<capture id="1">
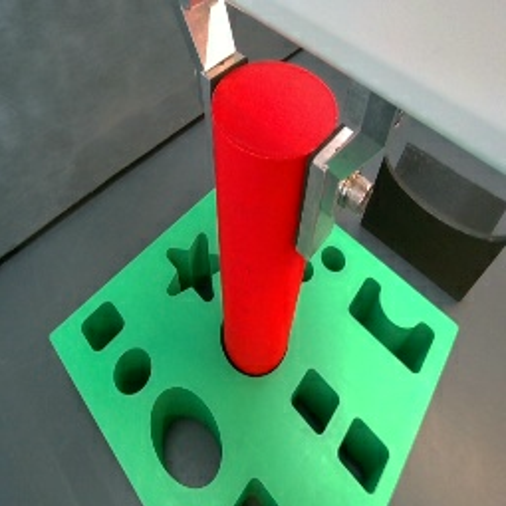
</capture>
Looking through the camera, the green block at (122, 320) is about 26.4 cm away.
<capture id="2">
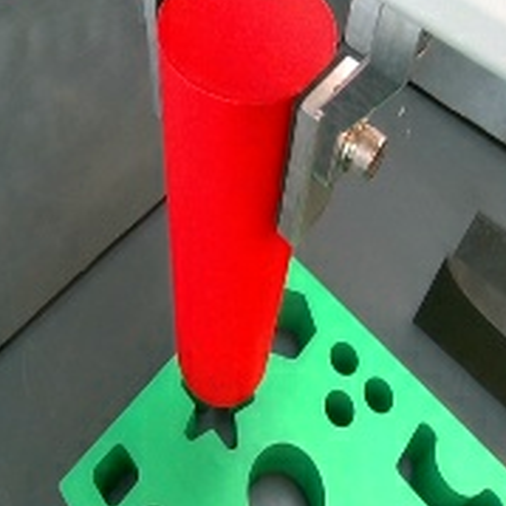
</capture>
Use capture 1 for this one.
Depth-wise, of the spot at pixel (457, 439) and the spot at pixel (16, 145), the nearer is the spot at pixel (457, 439).
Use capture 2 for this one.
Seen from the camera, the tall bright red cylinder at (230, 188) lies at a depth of 13.1 cm.
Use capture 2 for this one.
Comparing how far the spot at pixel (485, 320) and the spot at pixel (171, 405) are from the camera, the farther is the spot at pixel (485, 320).
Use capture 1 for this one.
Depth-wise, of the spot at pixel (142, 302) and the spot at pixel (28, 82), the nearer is the spot at pixel (142, 302).
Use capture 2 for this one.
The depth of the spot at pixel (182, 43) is 12.0 cm.
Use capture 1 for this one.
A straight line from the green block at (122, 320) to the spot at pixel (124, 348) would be 3.8 cm long.
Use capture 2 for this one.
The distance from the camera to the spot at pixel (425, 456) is 34.8 cm.
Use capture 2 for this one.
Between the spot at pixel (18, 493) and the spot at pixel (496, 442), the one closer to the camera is the spot at pixel (18, 493).
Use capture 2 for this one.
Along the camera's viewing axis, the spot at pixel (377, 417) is 34.0 cm out.
